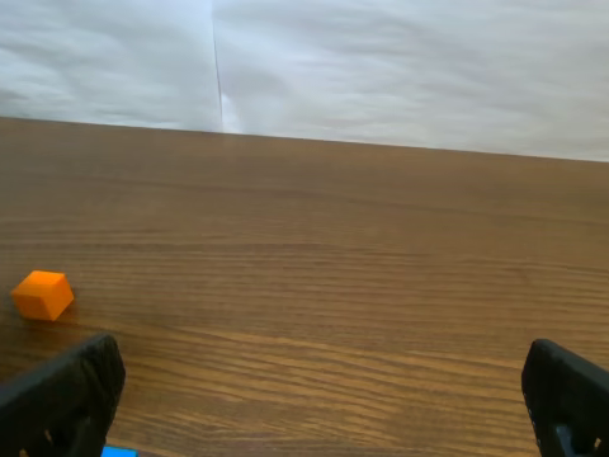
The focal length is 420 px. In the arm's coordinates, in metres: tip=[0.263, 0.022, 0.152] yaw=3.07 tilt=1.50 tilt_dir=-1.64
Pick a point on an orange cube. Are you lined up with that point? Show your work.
Orange cube: pixel (43, 296)
Spot straight below the gripper: below the image
Error right in the image ≈ -0.209 m
Error up in the image ≈ 0.164 m
Image right, in the arm's axes = (cos(yaw), sin(yaw)) = (cos(3.07), sin(3.07)) = (-0.997, 0.072)
Image up, in the arm's axes = (-sin(yaw), cos(yaw)) = (-0.072, -0.997)
Move = error right × image right + error up × image up = -0.209 × (-0.997, 0.072) + 0.164 × (-0.072, -0.997) = (0.197, -0.179) m
Goal = tip + move = (0.263, 0.022) + (0.197, -0.179) = (0.460, -0.157) m
Distance to move = √(0.197² + (-0.179)²) = 0.266 m
Lined up (within 0.02 m)? 0.266 ≥ 0.02, so no
